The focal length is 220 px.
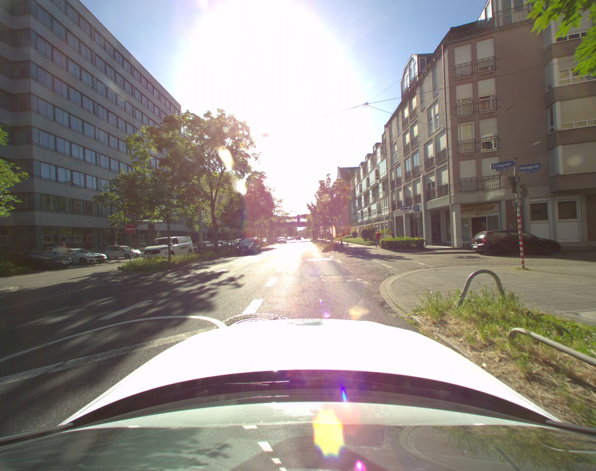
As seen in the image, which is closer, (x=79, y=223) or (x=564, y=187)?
(x=564, y=187)

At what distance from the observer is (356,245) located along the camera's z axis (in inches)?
1052

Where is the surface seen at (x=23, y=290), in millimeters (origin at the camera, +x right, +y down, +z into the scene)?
(-10627, 2111, 8505)

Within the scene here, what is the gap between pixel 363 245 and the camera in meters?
24.7

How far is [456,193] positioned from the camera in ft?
54.6

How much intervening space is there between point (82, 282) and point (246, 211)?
29.6m

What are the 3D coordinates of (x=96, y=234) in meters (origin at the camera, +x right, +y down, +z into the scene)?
(-30.53, 0.05, 33.07)

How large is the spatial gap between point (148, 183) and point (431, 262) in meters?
16.8

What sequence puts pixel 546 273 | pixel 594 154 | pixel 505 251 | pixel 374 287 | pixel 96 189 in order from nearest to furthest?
pixel 374 287
pixel 546 273
pixel 505 251
pixel 594 154
pixel 96 189

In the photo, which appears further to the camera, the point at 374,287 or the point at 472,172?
the point at 472,172

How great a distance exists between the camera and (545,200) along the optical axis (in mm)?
15279

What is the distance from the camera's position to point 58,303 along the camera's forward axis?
6.12m

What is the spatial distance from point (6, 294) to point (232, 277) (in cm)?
784

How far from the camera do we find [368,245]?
24.9m

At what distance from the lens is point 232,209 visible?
94.3 feet

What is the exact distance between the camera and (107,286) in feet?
27.4

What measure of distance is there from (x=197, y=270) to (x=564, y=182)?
22934 millimetres

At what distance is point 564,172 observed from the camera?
14.3 m

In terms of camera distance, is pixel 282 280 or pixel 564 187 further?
pixel 564 187

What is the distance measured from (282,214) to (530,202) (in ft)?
182

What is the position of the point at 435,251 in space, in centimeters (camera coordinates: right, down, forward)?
(924, 119, 1548)

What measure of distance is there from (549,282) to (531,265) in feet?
15.4

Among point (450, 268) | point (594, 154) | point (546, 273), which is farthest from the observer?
point (594, 154)
